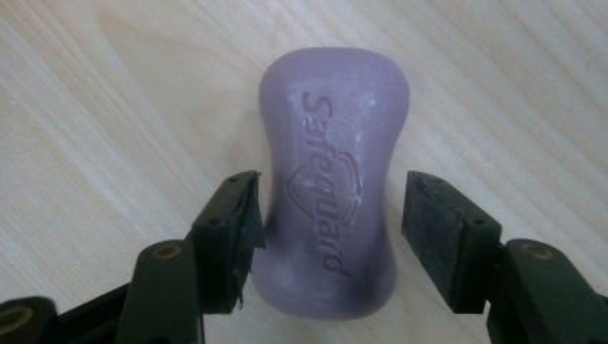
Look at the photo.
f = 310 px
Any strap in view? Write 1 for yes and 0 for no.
0
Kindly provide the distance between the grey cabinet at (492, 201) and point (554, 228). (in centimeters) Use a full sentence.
This image doesn't seem to have a grey cabinet in it.
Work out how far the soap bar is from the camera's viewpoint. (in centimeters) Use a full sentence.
The distance between the lens and the soap bar is 8.4 centimetres.
